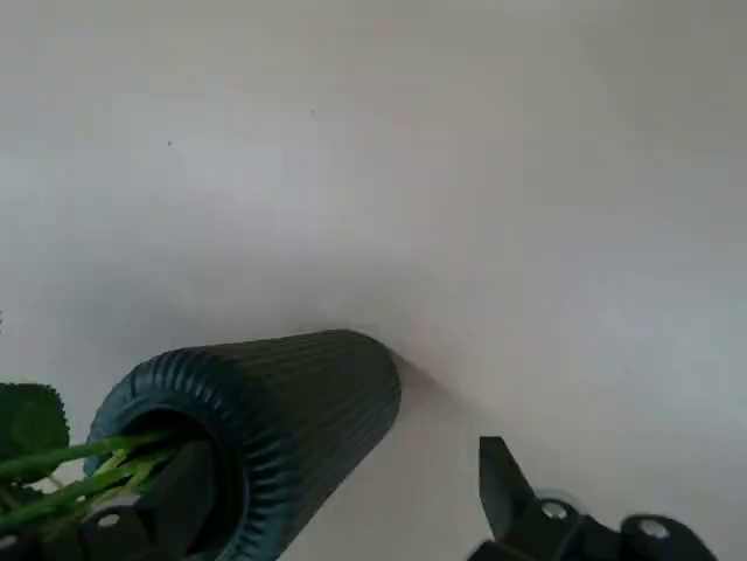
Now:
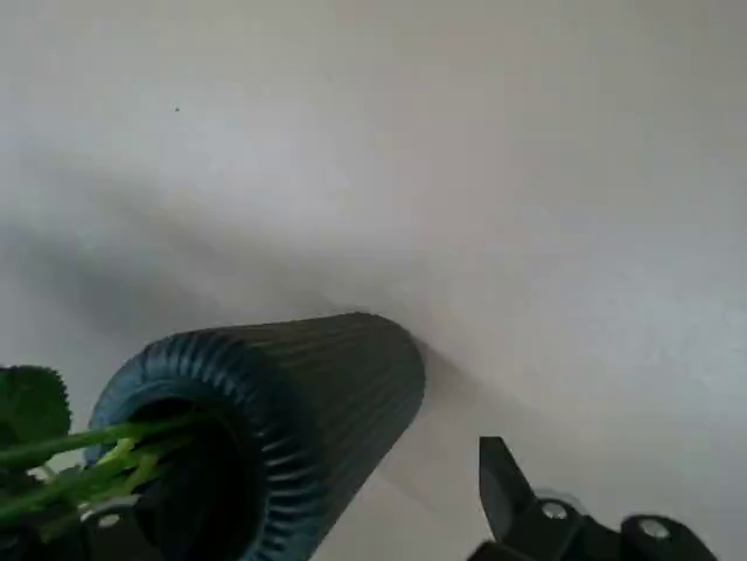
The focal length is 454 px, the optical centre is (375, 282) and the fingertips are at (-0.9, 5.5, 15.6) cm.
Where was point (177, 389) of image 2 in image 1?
[161, 404]
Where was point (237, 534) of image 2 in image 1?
[220, 533]
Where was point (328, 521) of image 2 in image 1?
[300, 521]
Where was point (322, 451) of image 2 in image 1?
[299, 459]
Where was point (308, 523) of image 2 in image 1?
[282, 522]
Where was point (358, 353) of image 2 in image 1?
[336, 369]
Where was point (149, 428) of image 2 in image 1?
[142, 439]
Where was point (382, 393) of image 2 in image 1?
[358, 407]
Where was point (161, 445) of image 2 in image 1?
[153, 455]
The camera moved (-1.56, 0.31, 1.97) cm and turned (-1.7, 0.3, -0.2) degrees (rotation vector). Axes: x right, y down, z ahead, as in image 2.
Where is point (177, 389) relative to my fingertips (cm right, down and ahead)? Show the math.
In image 1: (161, 404)
Lens distortion: small
With the camera's turn undone = (161, 404) rotated by (1.7, -0.3, 0.2) degrees = (159, 389)
Shift in x = 159 - 177 = -18 px
Pixels from centre = 159 - 375 = -216 px
Depth = (focal length · move right - pixels from centre · move ahead) / shift = (454 · (-1.56) - (-216) · 1.97) / (-18) = (-708.24 - (-425.52)) / (-18) = -282.72 / (-18) = 15.7 cm
Right of the camera = (x - centre x) · depth / focal length = (177 - 375) · 15.7 / 454 = -6.8 cm
Down from the camera = (y - centre y) · depth / focal length = (389 - 282) · 15.7 / 454 = 3.7 cm
From the fingertips = (right, down, depth) - fingertips = (-6.8, 3.7, 15.7) - (-0.9, 5.5, 15.6) = (-5.9, -1.8, 0.1) cm
Between the fingers? no
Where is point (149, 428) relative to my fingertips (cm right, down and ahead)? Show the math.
In image 1: (142, 439)
Lens distortion: small, but the point shifts too little to triangulate reliably
Depth by eye ≈ 15.1 cm
Right of the camera = (x - centre x) · depth / focal length = (149 - 375) · 15.1 / 454 = -7.5 cm
Down from the camera = (y - centre y) · depth / focal length = (428 - 282) · 15.1 / 454 = 4.9 cm
From the fingertips = (right, down, depth) - fingertips = (-7.5, 4.9, 15.1) - (-0.9, 5.5, 15.6) = (-6.6, -0.6, -0.5) cm
Between the fingers? no
